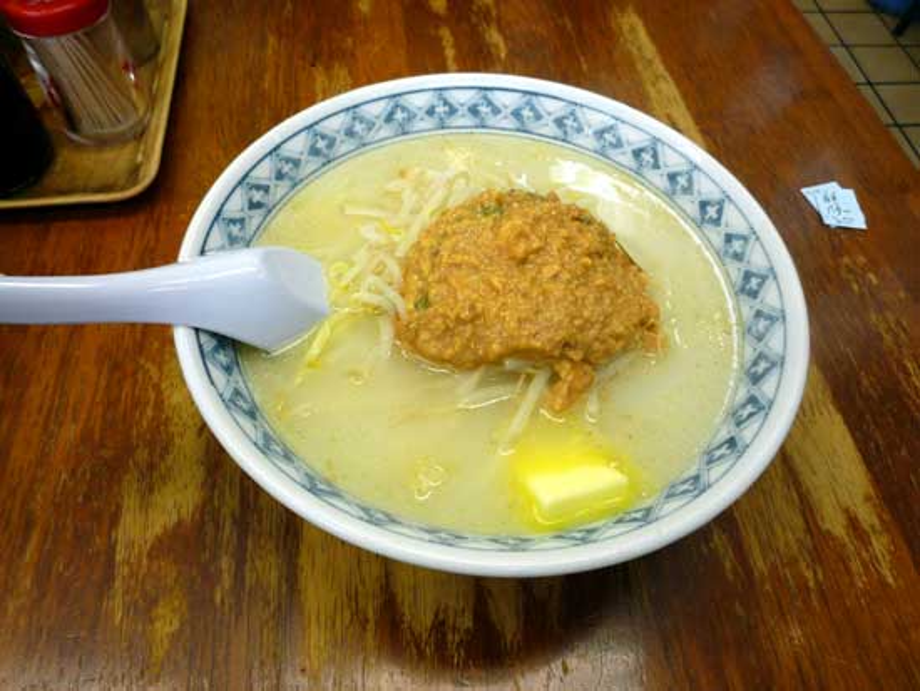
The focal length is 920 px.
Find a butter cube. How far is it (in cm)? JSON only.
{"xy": [572, 491], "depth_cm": 28.7}
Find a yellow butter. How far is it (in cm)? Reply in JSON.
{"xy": [569, 477], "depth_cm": 29.2}
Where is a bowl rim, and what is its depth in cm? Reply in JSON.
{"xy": [465, 554], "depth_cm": 24.8}
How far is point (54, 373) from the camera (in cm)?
33.5
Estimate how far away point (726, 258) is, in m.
0.34
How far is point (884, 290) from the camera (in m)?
0.38
